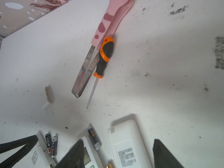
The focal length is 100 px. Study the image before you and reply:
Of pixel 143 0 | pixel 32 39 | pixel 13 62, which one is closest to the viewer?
pixel 143 0

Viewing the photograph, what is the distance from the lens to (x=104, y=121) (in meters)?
0.208

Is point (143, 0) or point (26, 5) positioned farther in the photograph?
point (26, 5)

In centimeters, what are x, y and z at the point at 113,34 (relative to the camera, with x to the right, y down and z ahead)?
(0.5, -10.2, 23.1)

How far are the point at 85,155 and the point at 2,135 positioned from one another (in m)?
0.403

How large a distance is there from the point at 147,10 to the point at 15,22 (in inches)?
23.76

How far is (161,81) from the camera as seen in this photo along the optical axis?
16.8 centimetres

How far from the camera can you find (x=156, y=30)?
18.5cm

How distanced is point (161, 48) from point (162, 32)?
2.9 centimetres

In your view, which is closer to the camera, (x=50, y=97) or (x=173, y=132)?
(x=173, y=132)

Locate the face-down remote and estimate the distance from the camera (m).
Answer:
(128,154), 0.159 m

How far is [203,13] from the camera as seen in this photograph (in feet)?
0.499

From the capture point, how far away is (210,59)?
0.139 metres

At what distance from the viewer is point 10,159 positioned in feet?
0.606

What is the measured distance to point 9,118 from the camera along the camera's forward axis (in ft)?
1.312

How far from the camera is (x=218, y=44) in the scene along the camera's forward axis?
5.42 inches

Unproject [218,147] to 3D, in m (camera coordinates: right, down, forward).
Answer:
(0.135, 0.075, 0.122)

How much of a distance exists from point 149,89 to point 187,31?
4.18 inches
